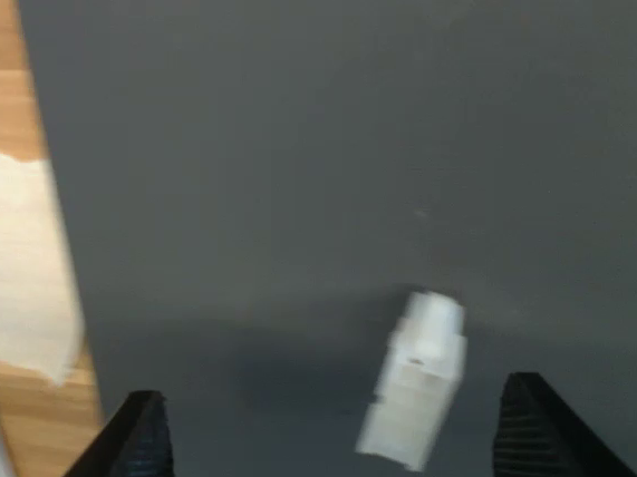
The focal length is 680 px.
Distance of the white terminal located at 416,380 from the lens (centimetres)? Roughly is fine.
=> roughly 13 cm
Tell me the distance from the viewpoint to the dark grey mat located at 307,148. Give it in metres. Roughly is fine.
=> roughly 0.14 m
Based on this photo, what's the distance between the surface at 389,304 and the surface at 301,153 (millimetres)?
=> roughly 38 mm
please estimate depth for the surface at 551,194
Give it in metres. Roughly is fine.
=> roughly 0.13 m
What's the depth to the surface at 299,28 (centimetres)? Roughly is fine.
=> roughly 13 cm
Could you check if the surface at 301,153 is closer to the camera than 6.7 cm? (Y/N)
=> N
